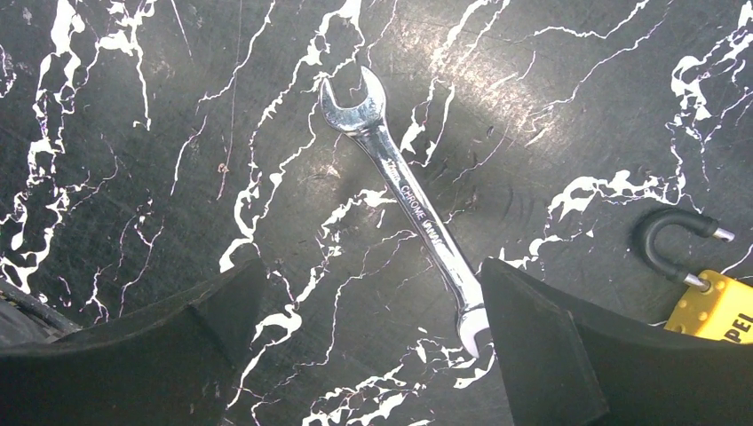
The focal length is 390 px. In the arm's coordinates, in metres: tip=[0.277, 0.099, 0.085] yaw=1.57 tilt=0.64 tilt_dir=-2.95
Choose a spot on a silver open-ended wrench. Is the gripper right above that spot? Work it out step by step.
Silver open-ended wrench: pixel (400, 192)
Going straight down, the gripper lands at: (378, 217)
Gap right in the picture ~ 0.012 m
Gap up in the picture ~ 0.015 m
Picture right, in the arm's axes = (cos(yaw), sin(yaw)) = (cos(1.57), sin(1.57)) = (0.001, 1.000)
Picture up, in the arm's axes = (-sin(yaw), cos(yaw)) = (-1.000, 0.001)
Move = gap right * picture right + gap up * picture up = 0.012 * (0.001, 1.000) + 0.015 * (-1.000, 0.001) = (-0.015, 0.012) m
Goal = tip + move = (0.277, 0.099) + (-0.015, 0.012) = (0.262, 0.111) m
Distance to move = sqrt((-0.015)**2 + 0.012**2) = 0.019 m
Lined up (within 0.02 m)? 0.019 < 0.02, so yes
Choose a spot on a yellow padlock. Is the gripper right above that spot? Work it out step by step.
Yellow padlock: pixel (717, 307)
Going straight down, the gripper lands at: (378, 217)
Gap right in the picture ~ 0.167 m
Gap up in the picture ~ -0.035 m
Picture right, in the arm's axes = (cos(yaw), sin(yaw)) = (cos(1.57), sin(1.57)) = (0.001, 1.000)
Picture up, in the arm's axes = (-sin(yaw), cos(yaw)) = (-1.000, 0.001)
Move = gap right * picture right + gap up * picture up = 0.167 * (0.001, 1.000) + (-0.035) * (-1.000, 0.001) = (0.035, 0.167) m
Goal = tip + move = (0.277, 0.099) + (0.035, 0.167) = (0.312, 0.266) m
Distance to move = sqrt(0.035**2 + 0.167**2) = 0.171 m
Lined up (within 0.02 m)? 0.171 >= 0.02, so no
